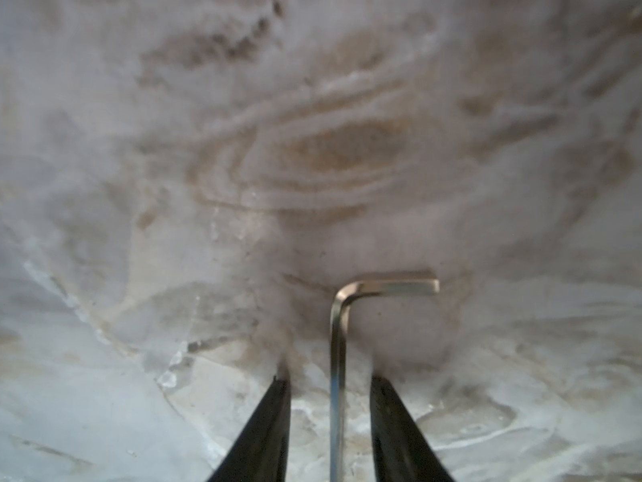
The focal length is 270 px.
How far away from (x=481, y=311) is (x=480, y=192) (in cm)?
3.4

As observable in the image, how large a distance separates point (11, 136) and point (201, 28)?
5.2 cm

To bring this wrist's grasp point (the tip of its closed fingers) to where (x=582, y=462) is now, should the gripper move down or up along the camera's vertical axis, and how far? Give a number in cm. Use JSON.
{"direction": "down", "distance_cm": 3.3}

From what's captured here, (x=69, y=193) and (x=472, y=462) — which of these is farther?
(x=472, y=462)

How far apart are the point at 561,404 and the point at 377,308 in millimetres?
77

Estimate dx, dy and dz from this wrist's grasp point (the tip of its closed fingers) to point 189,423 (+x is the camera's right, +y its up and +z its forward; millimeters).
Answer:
(-56, -17, 14)

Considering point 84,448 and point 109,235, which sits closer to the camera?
point 109,235

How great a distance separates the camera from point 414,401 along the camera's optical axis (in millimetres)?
95

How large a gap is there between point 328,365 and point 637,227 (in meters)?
0.090

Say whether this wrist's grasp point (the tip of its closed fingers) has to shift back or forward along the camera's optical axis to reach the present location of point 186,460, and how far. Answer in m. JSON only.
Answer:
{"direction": "forward", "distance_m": 0.027}

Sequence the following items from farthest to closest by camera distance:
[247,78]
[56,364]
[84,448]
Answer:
[84,448] > [56,364] > [247,78]

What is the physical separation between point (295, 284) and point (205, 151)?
39 millimetres

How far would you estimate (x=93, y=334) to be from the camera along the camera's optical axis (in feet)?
0.300

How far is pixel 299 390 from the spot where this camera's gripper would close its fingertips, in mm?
12

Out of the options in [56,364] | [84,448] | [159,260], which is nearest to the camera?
[159,260]

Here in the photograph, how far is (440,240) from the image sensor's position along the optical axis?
0.068 metres

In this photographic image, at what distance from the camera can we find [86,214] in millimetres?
72

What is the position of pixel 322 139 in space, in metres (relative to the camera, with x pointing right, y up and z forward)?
(0.000, 0.021, 0.059)

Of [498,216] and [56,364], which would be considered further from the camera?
[56,364]

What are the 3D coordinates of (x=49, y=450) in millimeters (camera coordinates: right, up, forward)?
(-121, -87, 126)

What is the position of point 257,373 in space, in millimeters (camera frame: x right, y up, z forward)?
(-22, -43, 94)

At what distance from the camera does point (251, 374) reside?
0.095 meters

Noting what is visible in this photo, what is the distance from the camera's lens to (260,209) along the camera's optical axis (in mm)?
68

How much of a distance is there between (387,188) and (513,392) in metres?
0.082

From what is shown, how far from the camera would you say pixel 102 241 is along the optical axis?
0.247 ft

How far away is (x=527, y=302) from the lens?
0.074m

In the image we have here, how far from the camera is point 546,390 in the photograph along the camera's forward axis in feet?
0.290
